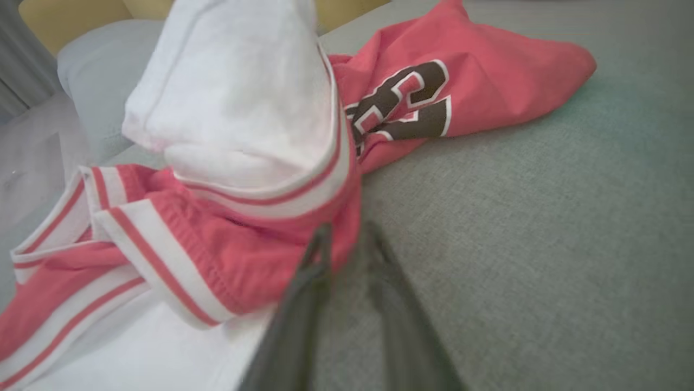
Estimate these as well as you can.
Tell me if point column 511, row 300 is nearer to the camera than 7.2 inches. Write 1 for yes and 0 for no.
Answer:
1
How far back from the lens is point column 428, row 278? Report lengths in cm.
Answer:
12.1 centimeters
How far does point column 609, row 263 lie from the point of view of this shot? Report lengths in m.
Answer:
0.118 meters
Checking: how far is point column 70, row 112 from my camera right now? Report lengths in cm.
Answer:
180.6 centimeters
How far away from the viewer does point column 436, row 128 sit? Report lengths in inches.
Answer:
6.0 inches
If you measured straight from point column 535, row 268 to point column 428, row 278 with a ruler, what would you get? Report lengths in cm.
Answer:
4.9 centimeters
